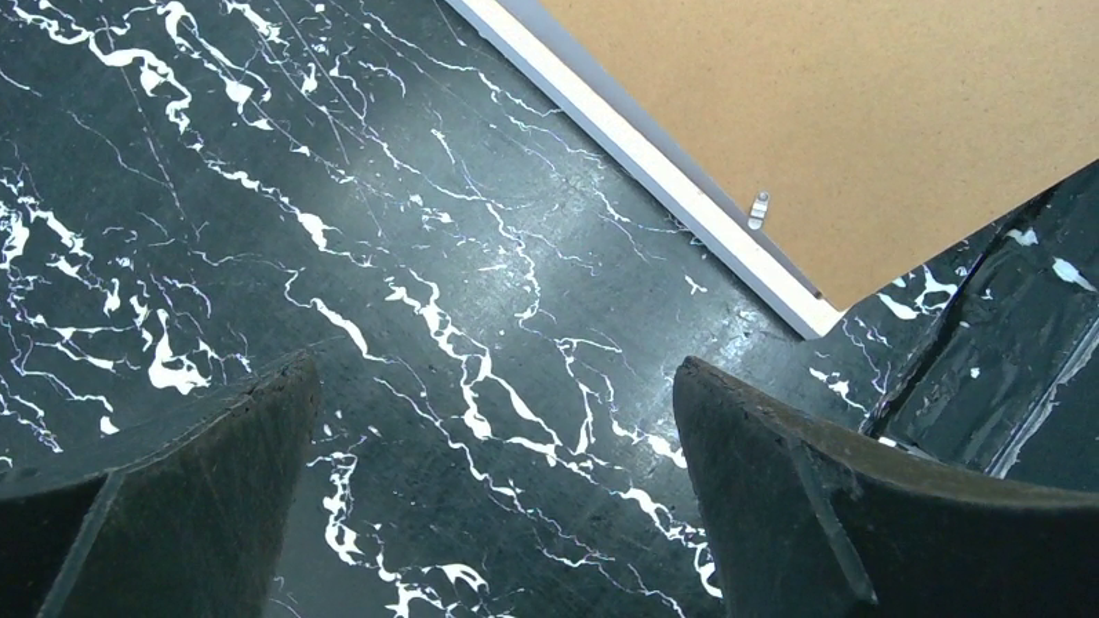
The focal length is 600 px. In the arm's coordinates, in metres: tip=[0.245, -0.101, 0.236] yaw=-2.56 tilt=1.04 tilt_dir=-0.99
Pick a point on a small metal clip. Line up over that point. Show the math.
Small metal clip: at (760, 207)
Spot straight below the gripper: (499, 379)
Gap right in the image ~ 0.150 m
Gap up in the image ~ 0.097 m
Image right, in the arm's axes = (cos(yaw), sin(yaw)) = (cos(-2.56), sin(-2.56)) = (-0.836, -0.549)
Image up, in the arm's axes = (-sin(yaw), cos(yaw)) = (0.549, -0.836)
Move = gap right * image right + gap up * image up = 0.150 * (-0.836, -0.549) + 0.097 * (0.549, -0.836) = (-0.072, -0.163) m
Goal = tip + move = (0.245, -0.101) + (-0.072, -0.163) = (0.173, -0.264) m
Distance to move = sqrt((-0.072)**2 + (-0.163)**2) = 0.178 m
Lined up to begin with (within 0.02 m)? 0.178 >= 0.02, so no
